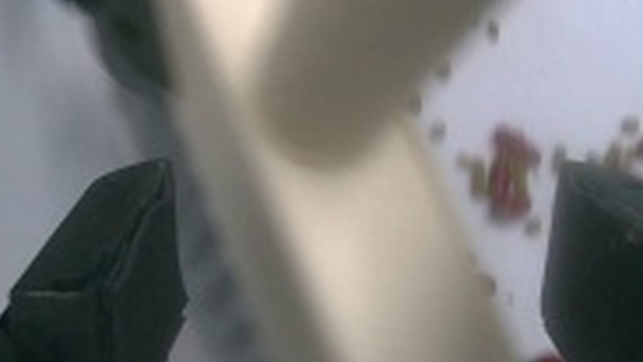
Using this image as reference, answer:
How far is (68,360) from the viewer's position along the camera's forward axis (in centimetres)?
6.9

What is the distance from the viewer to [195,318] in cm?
19.1

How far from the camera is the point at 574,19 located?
11.10 inches

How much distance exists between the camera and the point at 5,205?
0.195m

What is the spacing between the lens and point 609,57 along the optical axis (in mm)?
275

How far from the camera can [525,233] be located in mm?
227

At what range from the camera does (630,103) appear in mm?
266

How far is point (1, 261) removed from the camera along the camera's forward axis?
18.7cm

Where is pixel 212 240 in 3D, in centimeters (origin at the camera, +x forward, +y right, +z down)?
(20.3, -2.9, 1.6)

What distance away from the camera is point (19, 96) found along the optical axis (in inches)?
8.36

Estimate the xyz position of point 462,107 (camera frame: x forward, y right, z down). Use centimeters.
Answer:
(24.7, 4.5, -2.4)
